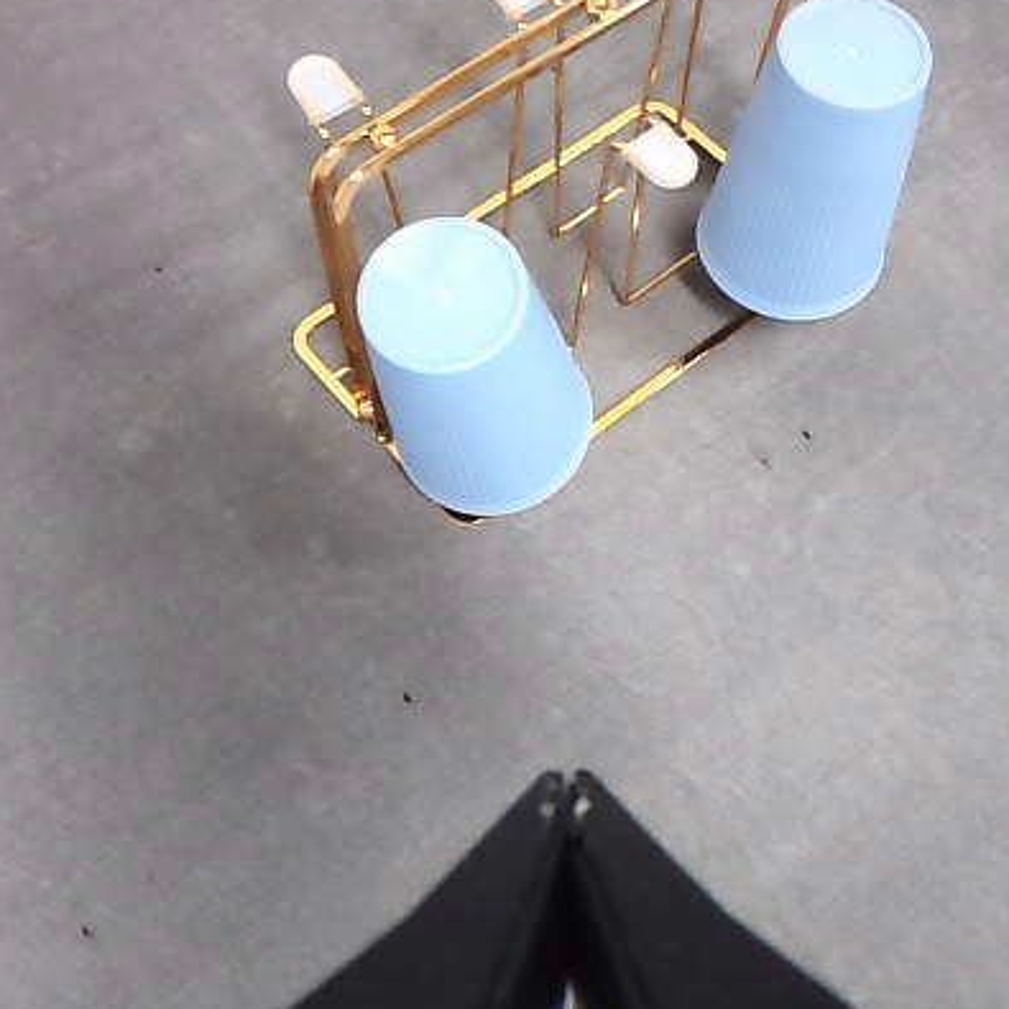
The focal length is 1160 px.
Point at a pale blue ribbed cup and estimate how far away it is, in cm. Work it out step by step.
Location: (793, 228)
Edge pixels: (735, 127), (903, 183)
Size in pixels = √((903 − 735)² + (183 − 127)²) = 177 px
Physical size ≈ 6.8 cm
Depth = focal length × physical size ÷ size in pixels = 1160 × 6.8 ÷ 177 = 44.6 cm
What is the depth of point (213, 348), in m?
0.53
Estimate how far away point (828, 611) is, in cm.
50.1
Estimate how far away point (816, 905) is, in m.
0.45
